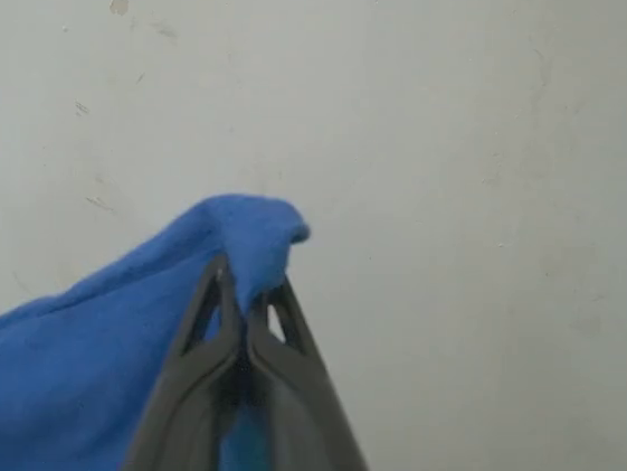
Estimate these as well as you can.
Depth to the spot at pixel (178,169), please. (in cm) Digits only. Answer: 49.8
What's the depth of the spot at pixel (583,233) in this frame in cm? Digits only. Answer: 47.6
please estimate depth for the spot at pixel (399,154)
(in cm) Digits only. Answer: 46.7
I want to know how far the spot at pixel (551,382) is from the spot at pixel (178,169). (in cm) Digits only. Answer: 39.4
